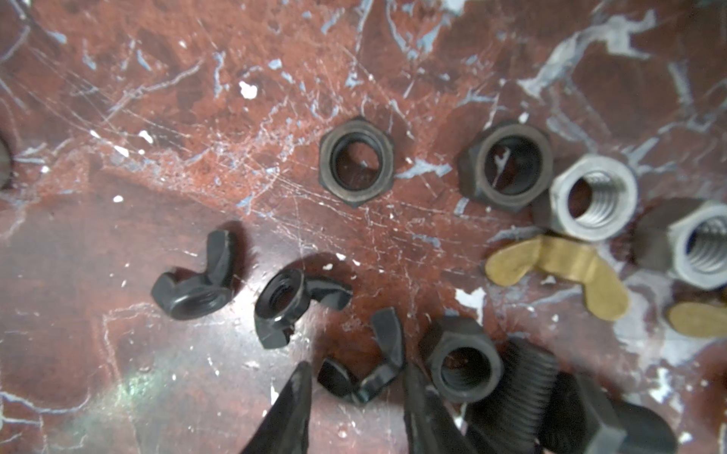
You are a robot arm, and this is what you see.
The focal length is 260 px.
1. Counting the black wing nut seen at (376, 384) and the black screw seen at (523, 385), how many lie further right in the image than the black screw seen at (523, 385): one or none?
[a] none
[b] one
[a] none
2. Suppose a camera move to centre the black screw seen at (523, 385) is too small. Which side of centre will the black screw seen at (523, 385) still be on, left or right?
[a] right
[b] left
[a] right
